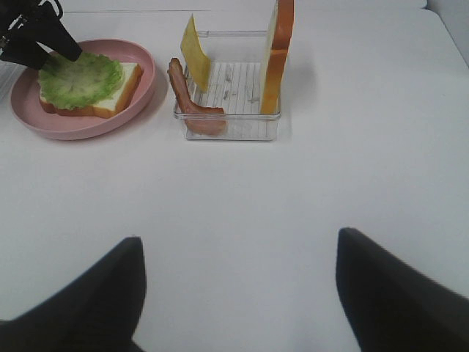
<question>distance left right from fingers to the bacon?
A. left: 1 inch
B. right: 1 inch</question>
<answer>A.</answer>
<question>How far is the bread near x=281, y=25 displaced vertically from the end effector's aim, in the end effector frame?
A. up: 3 inches
B. down: 3 inches</question>
<answer>A.</answer>
<question>Is the bread near x=281, y=25 further left than the gripper is?
A. Yes
B. No</question>
<answer>B.</answer>
<question>Along the approach direction, how far must the gripper still advance to reach the bread near x=281, y=25?
A. 13 inches
B. 8 inches
C. 24 inches
D. 43 inches</question>
<answer>A.</answer>
